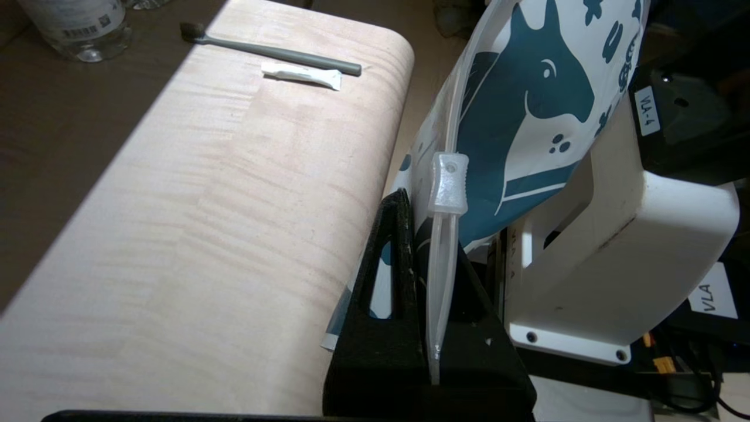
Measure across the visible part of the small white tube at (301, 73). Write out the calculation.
Actual size ≈ 7.5 cm
Endpoints: (261, 65), (341, 81)
Apparent size = √((341 − 261)² + (81 − 65)²) = 82 px
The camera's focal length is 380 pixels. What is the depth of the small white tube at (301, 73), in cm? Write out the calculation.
Distance = focal length × actual size ÷ apparent size = 380 × 7.5 ÷ 82 = 34.8 cm
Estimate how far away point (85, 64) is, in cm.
34.0
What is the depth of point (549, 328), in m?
0.398
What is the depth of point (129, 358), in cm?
22.9
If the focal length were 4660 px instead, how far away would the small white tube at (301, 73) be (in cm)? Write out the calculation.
Distance = focal length × actual size ÷ apparent size = 4660 × 7.5 ÷ 82 = 426.2 cm
